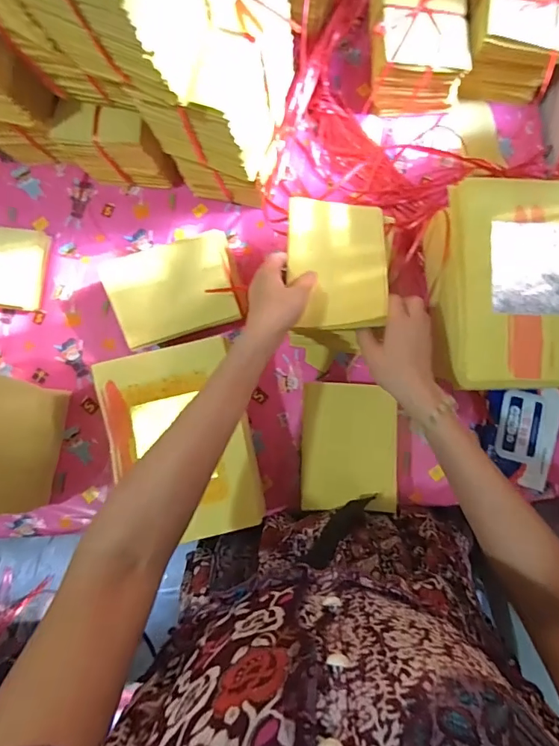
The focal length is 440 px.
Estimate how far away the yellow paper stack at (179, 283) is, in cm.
59.6
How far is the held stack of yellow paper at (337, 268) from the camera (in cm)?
52.9
